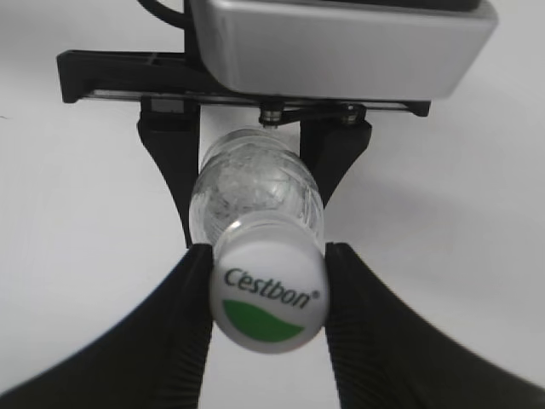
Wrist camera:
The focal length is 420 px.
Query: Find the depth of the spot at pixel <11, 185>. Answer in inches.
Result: 10.5 inches
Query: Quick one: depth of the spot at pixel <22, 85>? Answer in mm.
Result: 259 millimeters
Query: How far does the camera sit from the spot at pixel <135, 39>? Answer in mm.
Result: 263 millimeters
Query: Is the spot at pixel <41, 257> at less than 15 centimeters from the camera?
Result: No
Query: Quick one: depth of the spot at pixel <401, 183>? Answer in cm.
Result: 29.9 centimeters
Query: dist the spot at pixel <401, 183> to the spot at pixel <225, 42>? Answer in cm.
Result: 22.6 centimeters
